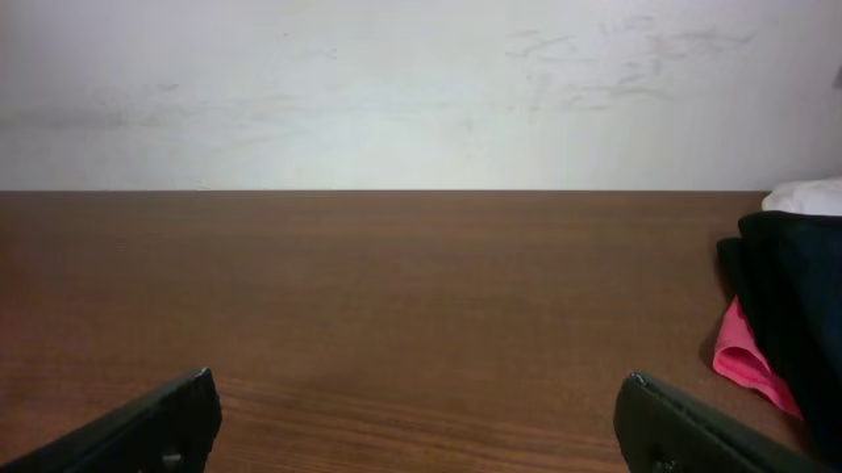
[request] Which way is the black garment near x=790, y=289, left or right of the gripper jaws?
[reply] Right.
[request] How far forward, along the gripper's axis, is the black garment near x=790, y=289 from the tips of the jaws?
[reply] About 185 millimeters.
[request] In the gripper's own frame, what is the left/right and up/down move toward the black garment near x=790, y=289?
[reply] Right by 262 millimeters; down by 88 millimeters.
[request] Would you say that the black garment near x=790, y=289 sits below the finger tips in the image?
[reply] No.
